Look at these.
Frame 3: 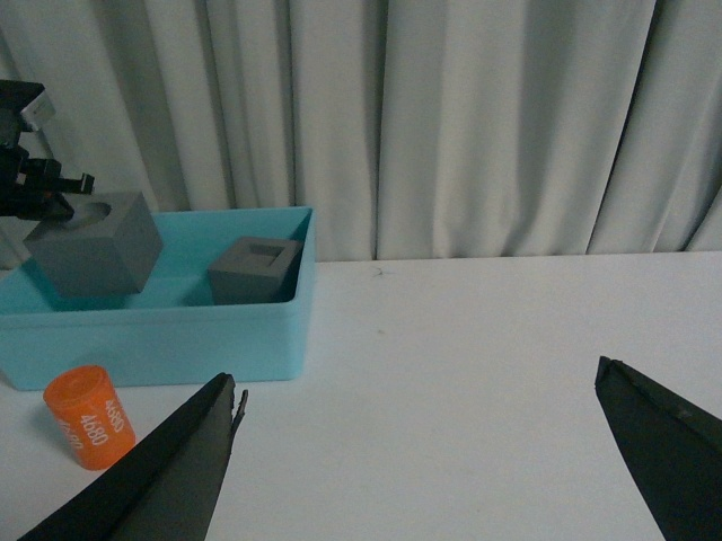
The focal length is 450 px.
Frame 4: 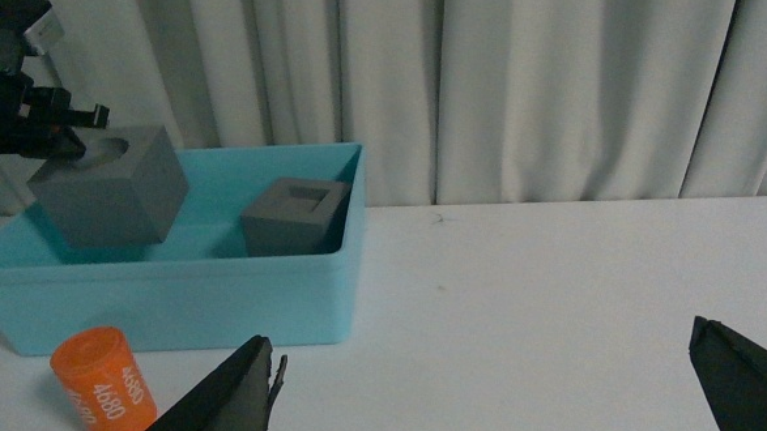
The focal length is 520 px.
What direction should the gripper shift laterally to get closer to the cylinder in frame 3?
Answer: Left
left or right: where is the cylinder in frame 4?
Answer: Left
